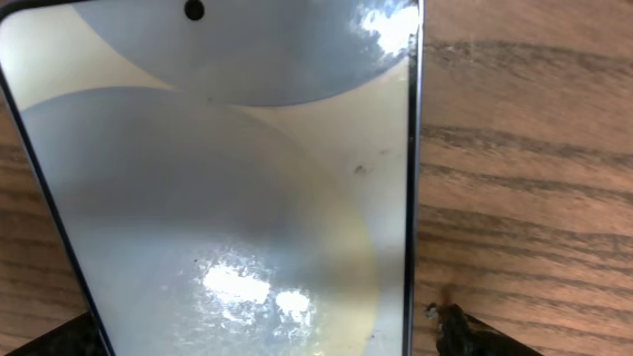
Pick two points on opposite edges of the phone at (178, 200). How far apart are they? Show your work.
Physical span: about 8.3 cm
Opposite edges: (47, 200), (415, 200)
Apparent span = 415 - 47 = 368 px
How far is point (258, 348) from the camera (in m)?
0.096
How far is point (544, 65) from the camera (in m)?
0.073
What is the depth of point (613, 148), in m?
0.080
